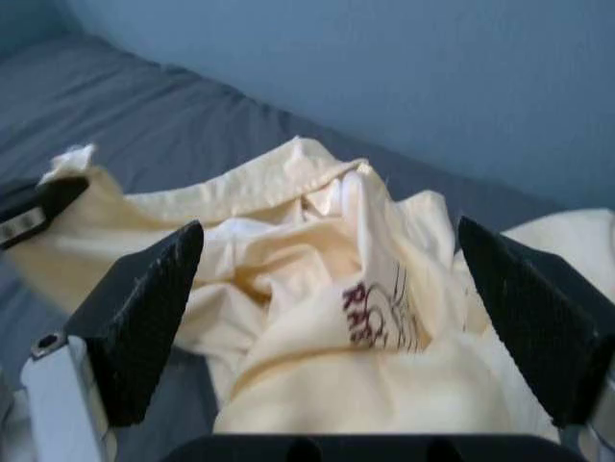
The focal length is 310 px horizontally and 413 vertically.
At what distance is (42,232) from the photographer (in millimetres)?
224

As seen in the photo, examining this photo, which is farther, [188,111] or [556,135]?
[188,111]

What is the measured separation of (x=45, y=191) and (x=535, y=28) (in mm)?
488

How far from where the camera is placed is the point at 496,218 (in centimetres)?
39.5

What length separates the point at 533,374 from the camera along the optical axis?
8.4 cm

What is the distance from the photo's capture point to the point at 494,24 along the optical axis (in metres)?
0.37

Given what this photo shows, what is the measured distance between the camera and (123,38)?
2.810 feet

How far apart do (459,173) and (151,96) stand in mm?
613

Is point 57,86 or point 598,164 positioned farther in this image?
point 57,86

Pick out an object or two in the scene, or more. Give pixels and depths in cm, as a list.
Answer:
- pale yellow garment (317, 376): 20.4 cm

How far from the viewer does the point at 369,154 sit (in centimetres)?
50.7

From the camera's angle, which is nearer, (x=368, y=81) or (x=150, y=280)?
(x=150, y=280)

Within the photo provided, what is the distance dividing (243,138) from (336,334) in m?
0.40

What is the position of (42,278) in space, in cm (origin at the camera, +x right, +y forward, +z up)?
(-18.9, 22.2, -2.5)

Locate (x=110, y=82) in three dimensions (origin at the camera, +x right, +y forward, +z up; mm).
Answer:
(-454, 720, 261)

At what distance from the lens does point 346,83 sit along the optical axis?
0.52 m

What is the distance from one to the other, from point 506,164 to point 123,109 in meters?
0.69

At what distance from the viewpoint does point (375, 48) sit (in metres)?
0.47
